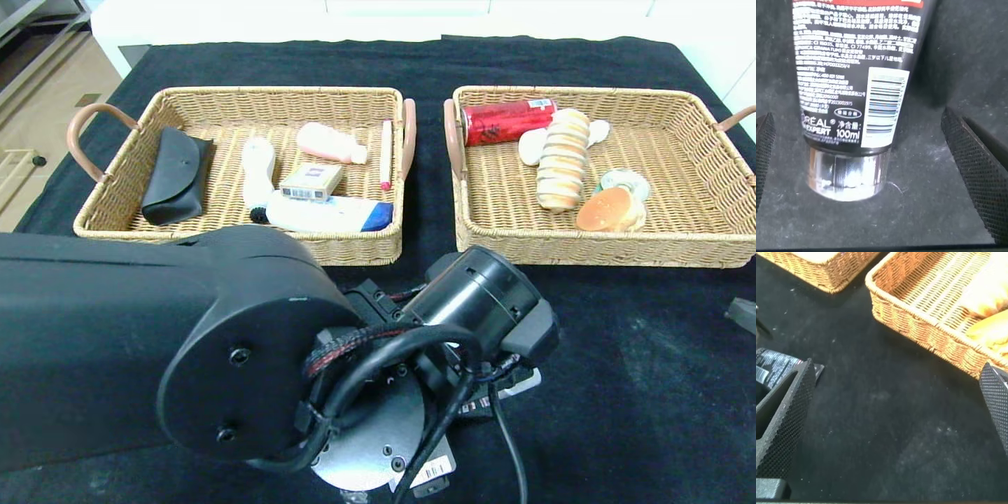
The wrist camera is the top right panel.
depth of the black tube seen at column 851, row 70 -> around 88 millimetres
What's the camera's distance to the spot at column 801, row 36? -> around 88 millimetres
Estimate the camera's range to the spot at column 881, row 231. -> around 185 millimetres
I want to know how far the spot at column 897, row 150 is from the camera. -> around 149 millimetres
depth of the spot at column 975, row 103 -> around 137 millimetres
camera to the spot at column 986, row 33 distance pls -> around 118 millimetres
For my depth test, please say which of the spot at column 912, row 165 and the spot at column 860, row 138 is the farther object. -> the spot at column 912, row 165
What is the direct line distance between the black tube seen at column 851, row 70 and the spot at column 801, row 36? -> around 26 millimetres
